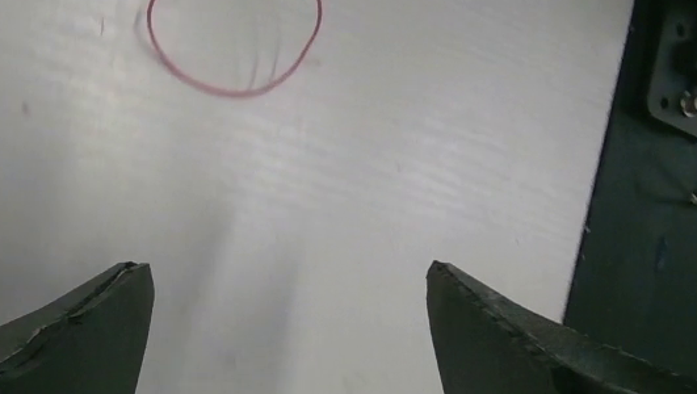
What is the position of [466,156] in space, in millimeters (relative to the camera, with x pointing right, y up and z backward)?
(52, 18, -260)

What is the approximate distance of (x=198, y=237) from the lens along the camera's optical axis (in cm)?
20.1

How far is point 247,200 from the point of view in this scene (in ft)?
0.687

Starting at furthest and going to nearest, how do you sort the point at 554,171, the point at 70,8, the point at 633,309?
the point at 633,309 > the point at 554,171 > the point at 70,8

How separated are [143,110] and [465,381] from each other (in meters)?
0.137

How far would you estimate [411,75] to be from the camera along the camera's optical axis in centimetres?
24.3

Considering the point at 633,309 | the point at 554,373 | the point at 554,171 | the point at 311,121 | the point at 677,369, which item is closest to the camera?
the point at 554,373

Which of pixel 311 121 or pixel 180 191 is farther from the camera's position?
pixel 311 121

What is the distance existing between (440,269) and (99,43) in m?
0.132

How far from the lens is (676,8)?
318 mm

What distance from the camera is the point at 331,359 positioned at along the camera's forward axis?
0.764 feet

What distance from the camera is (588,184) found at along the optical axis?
30.2 cm

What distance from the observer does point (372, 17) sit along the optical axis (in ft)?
0.757

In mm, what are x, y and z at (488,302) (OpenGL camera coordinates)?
(27, -21, -111)

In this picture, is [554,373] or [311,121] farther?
[311,121]

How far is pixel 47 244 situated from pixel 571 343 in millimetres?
158

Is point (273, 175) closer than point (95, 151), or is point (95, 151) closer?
point (95, 151)

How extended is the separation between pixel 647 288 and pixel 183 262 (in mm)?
267

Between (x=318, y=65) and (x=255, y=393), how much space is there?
13.1 cm

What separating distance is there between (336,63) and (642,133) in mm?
191

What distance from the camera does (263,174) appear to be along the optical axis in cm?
21.2

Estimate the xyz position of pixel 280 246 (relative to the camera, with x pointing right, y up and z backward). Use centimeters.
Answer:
(-2.8, -2.0, -21.8)

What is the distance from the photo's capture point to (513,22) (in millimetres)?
268
